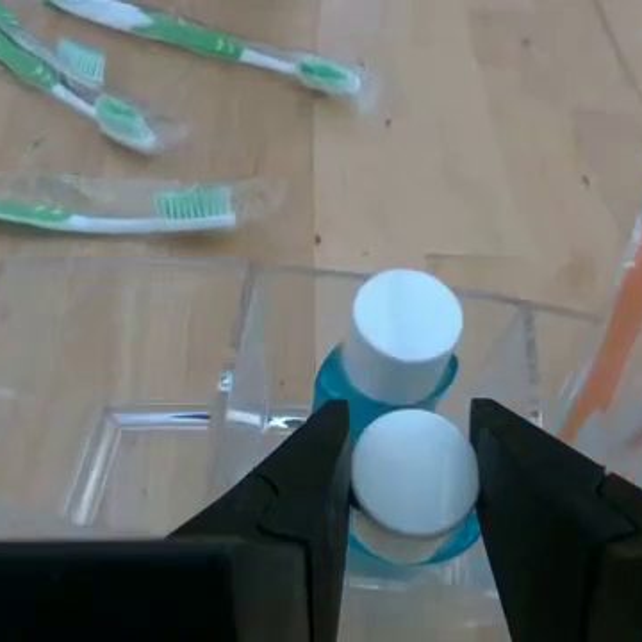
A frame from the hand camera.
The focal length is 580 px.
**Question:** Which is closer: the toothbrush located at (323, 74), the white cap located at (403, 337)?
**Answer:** the white cap

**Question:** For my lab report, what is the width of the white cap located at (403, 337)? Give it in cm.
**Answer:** 2 cm

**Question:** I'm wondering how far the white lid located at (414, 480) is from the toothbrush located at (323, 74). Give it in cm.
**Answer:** 24 cm

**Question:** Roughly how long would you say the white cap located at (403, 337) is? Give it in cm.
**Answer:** 3 cm

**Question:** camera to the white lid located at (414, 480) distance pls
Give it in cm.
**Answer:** 10 cm

